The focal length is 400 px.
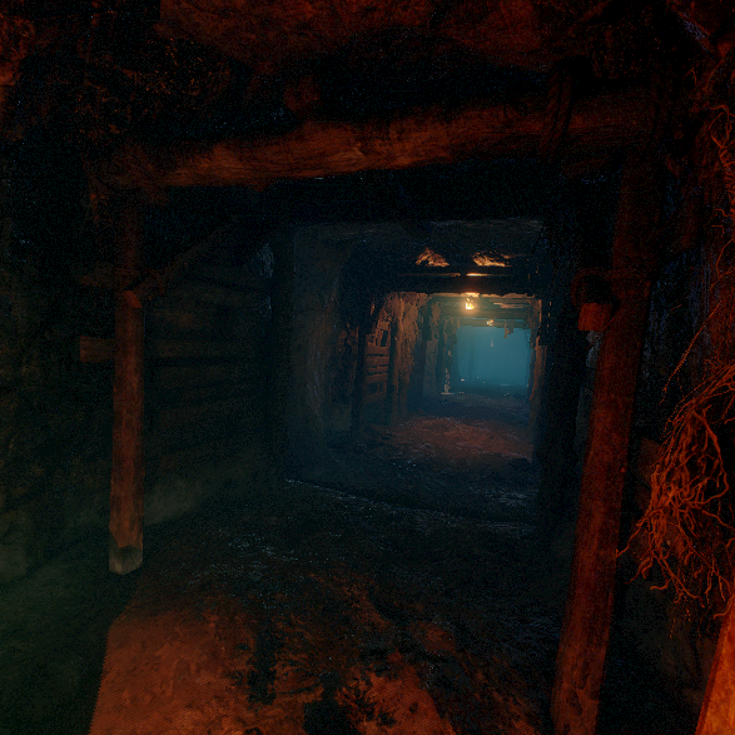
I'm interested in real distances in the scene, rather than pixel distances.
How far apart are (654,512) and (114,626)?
156 inches

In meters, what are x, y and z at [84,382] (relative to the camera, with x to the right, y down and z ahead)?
(-2.81, 0.15, 4.03)

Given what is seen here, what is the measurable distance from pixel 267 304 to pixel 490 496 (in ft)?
16.1

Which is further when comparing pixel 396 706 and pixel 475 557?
pixel 475 557

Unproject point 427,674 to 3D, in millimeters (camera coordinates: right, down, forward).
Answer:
(442, 2244, 2860)

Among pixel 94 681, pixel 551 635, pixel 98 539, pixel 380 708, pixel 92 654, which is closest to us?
pixel 380 708

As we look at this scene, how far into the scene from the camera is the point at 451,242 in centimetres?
770

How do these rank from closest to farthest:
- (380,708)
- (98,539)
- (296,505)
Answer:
(380,708) → (98,539) → (296,505)

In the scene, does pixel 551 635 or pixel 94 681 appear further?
pixel 551 635

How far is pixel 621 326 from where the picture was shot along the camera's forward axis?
232cm

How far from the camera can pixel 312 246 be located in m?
7.77

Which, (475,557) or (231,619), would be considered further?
(475,557)

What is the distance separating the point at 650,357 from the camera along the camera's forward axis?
357cm

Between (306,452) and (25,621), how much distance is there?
4.64 m

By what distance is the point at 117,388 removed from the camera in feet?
13.0

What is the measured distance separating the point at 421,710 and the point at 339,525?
282cm

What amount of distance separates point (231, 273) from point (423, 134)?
12.0 ft

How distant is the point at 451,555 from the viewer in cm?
475

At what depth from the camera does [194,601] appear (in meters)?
3.54

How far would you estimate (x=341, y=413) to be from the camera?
10.6 m

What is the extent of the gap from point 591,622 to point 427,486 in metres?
4.65

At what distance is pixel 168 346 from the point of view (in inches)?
179

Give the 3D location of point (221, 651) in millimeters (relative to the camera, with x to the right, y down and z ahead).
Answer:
(-1132, 2206, 3063)
